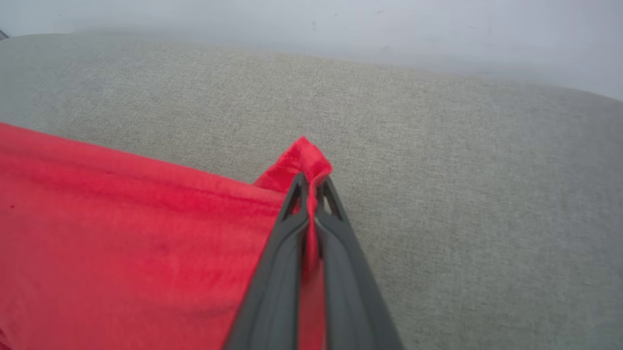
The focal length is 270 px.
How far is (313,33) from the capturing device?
461mm

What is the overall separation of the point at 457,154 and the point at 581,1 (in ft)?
0.99

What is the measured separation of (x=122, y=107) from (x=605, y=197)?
19.92 inches

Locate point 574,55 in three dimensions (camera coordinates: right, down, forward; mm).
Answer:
(396, -180, 372)

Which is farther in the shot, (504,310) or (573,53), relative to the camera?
(573,53)

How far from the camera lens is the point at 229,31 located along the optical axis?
49.7cm

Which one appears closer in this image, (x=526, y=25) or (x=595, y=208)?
(x=595, y=208)

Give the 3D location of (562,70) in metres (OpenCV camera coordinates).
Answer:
(0.398, -0.166, 0.398)

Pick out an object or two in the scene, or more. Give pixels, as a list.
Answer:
- fabric (306, 160)

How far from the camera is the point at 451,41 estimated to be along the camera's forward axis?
1.345 feet

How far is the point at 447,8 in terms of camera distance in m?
0.37

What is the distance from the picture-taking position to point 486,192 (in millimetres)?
229

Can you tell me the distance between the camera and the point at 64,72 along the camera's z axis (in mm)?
364

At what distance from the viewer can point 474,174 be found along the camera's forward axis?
23.7 centimetres

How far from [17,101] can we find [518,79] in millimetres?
766

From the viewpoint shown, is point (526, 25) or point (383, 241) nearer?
point (383, 241)

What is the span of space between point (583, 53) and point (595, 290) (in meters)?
0.37

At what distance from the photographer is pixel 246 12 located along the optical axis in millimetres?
454
